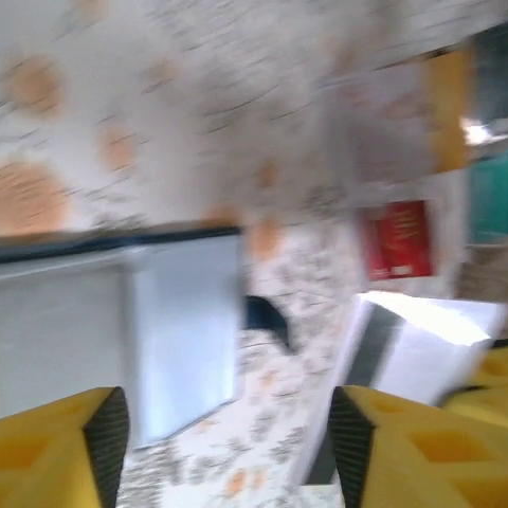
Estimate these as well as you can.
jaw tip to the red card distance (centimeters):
29.2
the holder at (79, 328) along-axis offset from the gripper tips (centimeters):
5.6
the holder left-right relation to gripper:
left
